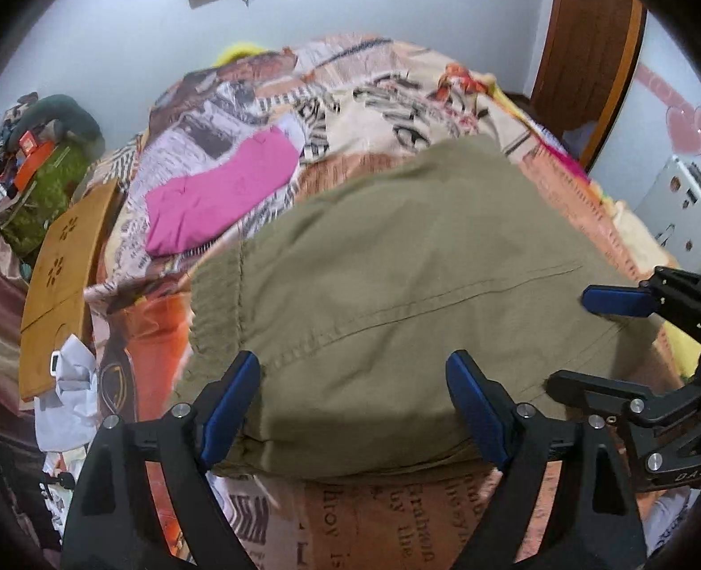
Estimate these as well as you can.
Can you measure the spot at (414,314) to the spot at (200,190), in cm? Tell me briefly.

I get 36.7 cm.

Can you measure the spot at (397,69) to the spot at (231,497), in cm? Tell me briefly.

I get 69.7 cm.

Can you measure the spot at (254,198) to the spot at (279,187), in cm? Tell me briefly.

I get 3.7 cm.

